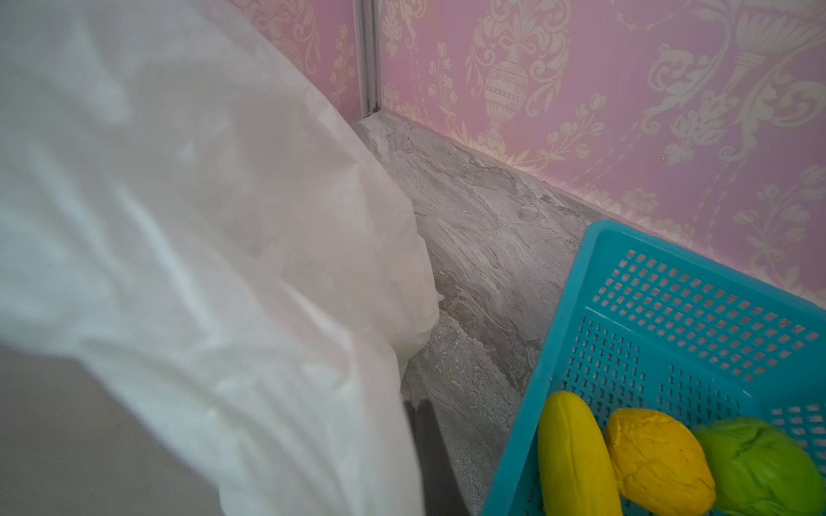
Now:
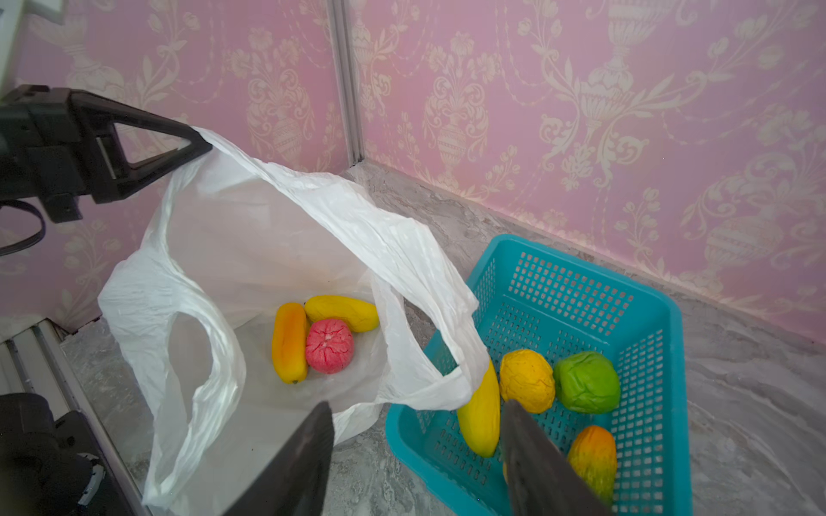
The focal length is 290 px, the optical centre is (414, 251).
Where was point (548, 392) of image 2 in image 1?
[711, 499]
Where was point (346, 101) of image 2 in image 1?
[363, 26]
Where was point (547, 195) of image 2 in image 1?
[636, 167]
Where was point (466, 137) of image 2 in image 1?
[530, 80]
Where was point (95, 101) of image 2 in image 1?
moved
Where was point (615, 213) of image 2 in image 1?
[742, 199]
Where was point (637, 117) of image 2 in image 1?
out of view
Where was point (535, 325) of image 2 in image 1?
[635, 356]
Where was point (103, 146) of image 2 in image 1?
moved
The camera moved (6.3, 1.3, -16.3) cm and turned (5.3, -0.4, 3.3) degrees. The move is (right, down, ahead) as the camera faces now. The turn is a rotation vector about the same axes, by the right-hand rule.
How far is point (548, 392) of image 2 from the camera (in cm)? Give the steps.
Match in image 1: (711, 499)
Lens distortion: small, but non-square pixels can throw off triangulation
Depth by eye ≈ 35.5 cm
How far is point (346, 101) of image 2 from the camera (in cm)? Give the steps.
Match in image 1: (363, 26)
Lens distortion: small, but non-square pixels can throw off triangulation
Depth by eye ≈ 80.6 cm
